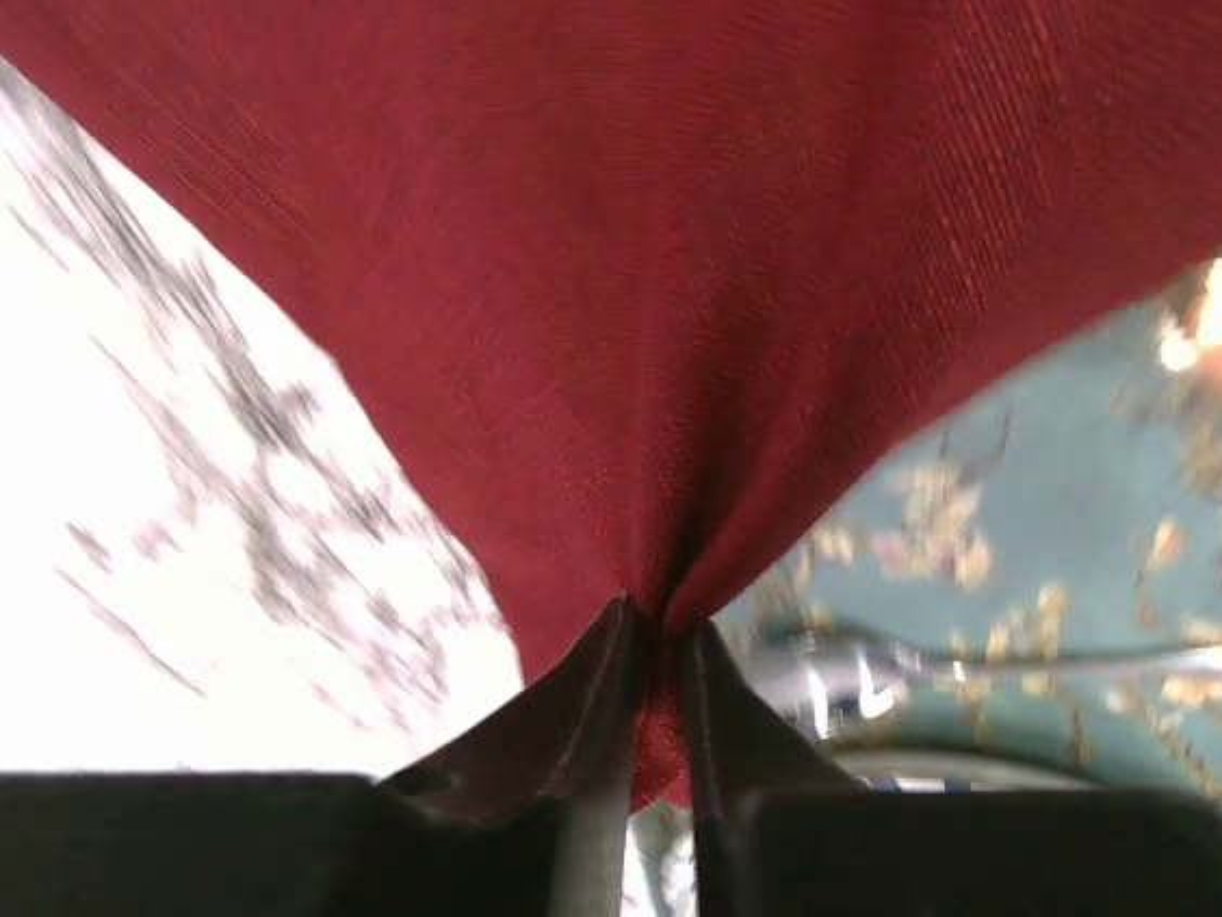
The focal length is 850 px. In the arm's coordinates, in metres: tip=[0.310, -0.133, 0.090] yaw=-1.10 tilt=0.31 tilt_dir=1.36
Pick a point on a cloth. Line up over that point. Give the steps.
Cloth: at (642, 263)
Going straight down, the gripper lands at: (662, 635)
Error right in the picture ~ -0.020 m
Error up in the picture ~ 0.043 m
Picture right, in the arm's axes = (cos(yaw), sin(yaw)) = (cos(-1.10), sin(-1.10)) = (0.454, -0.891)
Picture up, in the arm's axes = (-sin(yaw), cos(yaw)) = (0.891, 0.454)
Move = error right * picture right + error up * picture up = -0.020 * (0.454, -0.891) + 0.043 * (0.891, 0.454) = (0.029, 0.037) m
Target = tip + move = (0.310, -0.133) + (0.029, 0.037) = (0.339, -0.096) m
Distance to move = sqrt(0.029**2 + 0.037**2) = 0.047 m
Lined up before the move (within 0.02 m)? 0.047 >= 0.02, so no
